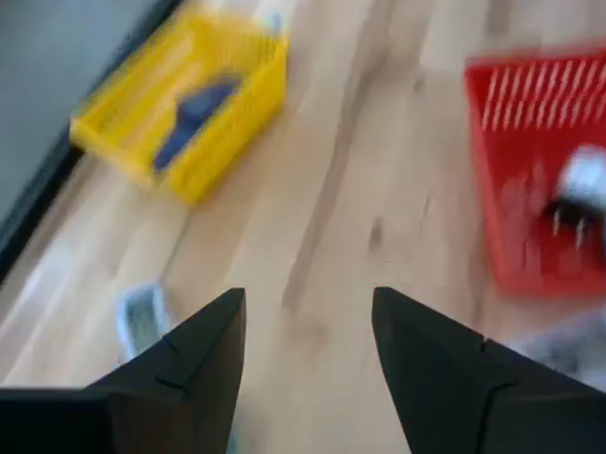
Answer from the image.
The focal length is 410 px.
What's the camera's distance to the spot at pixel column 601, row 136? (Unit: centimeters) 27.8
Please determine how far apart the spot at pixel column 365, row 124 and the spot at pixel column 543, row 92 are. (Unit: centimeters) 11.6
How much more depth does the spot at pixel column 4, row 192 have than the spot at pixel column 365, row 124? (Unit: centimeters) 124.4
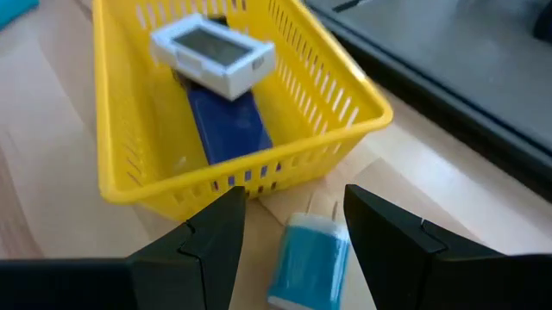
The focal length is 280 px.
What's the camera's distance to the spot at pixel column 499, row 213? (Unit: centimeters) 15.4
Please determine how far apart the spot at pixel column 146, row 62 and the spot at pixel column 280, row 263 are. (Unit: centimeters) 17.2
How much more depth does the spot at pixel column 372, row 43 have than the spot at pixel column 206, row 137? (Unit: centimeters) 6.9
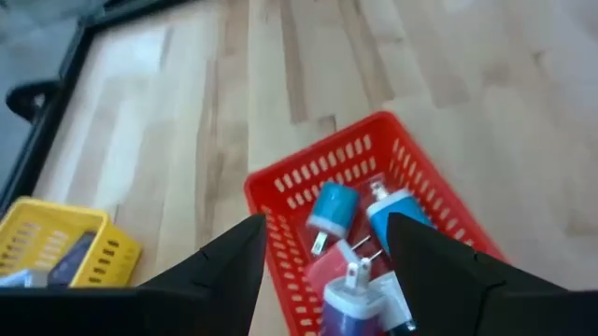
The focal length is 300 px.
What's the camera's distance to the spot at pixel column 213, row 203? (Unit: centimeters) 27.3
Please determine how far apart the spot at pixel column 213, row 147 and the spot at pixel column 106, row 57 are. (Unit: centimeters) 28.3
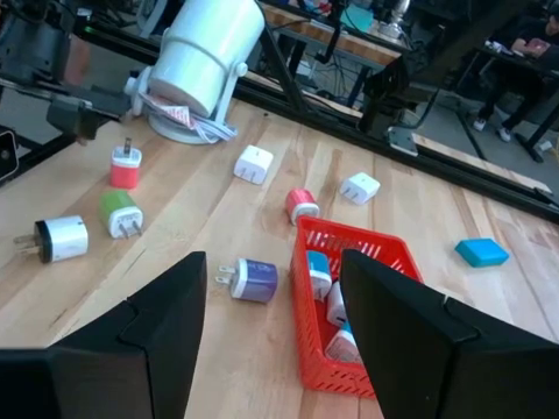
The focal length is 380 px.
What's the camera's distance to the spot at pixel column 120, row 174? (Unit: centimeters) 38.2
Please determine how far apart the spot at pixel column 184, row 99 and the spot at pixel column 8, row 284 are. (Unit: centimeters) 28.7
